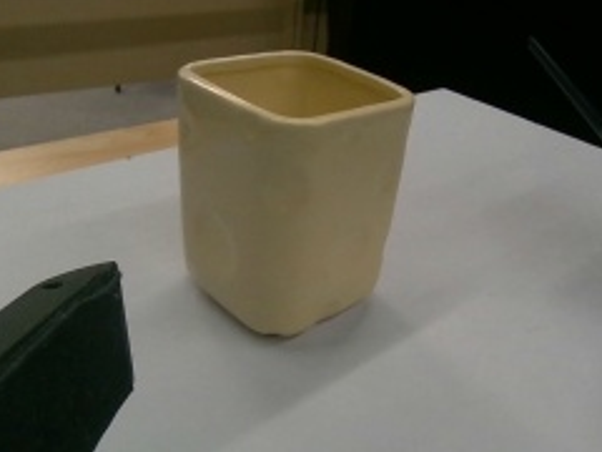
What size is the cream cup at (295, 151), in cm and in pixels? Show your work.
Real span ≈ 14.1 cm
Edges: (295, 51), (295, 332)
Apparent span = 332 - 51 = 281 px
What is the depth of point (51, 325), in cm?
7.3
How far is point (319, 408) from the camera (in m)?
0.23
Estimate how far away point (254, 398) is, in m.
0.24
